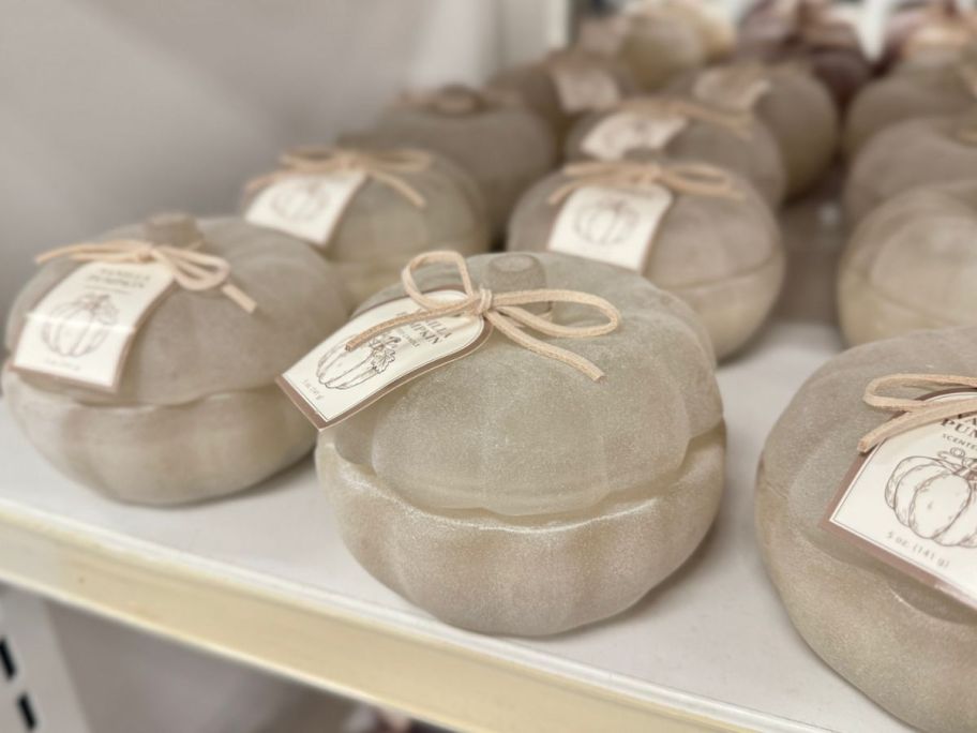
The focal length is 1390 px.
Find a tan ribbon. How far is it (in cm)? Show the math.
Location: (500, 313)
Edge pixels: (350, 339), (612, 330)
Apparent size = √((612 − 350)² + (339 − 330)²) = 262 px
True size ≈ 6.9 cm
Distance = focal length × true size / apparent size = 1390 × 6.9 / 262 = 36.6 cm
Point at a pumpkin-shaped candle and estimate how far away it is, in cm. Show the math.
Location: (665, 236)
Edge pixels: (530, 189), (781, 277)
Apparent size = √((781 − 530)² + (277 − 189)²) = 266 px
True size ≈ 9.1 cm
Distance = focal length × true size / apparent size = 1390 × 9.1 / 266 = 47.6 cm
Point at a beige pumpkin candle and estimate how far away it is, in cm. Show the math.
Location: (535, 449)
Edge pixels: (377, 578), (695, 320)
Apparent size = √((695 − 377)² + (578 − 320)²) = 409 px
True size ≈ 10.4 cm
Distance = focal length × true size / apparent size = 1390 × 10.4 / 409 = 35.3 cm
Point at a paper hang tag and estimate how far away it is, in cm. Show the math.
Location: (378, 359)
Edge pixels: (290, 398), (479, 316)
Apparent size = √((479 − 290)² + (398 − 316)²) = 206 px
True size ≈ 5.3 cm
Distance = focal length × true size / apparent size = 1390 × 5.3 / 206 = 35.8 cm
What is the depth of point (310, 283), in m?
0.43
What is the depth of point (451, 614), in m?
0.36
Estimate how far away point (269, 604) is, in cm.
38.8
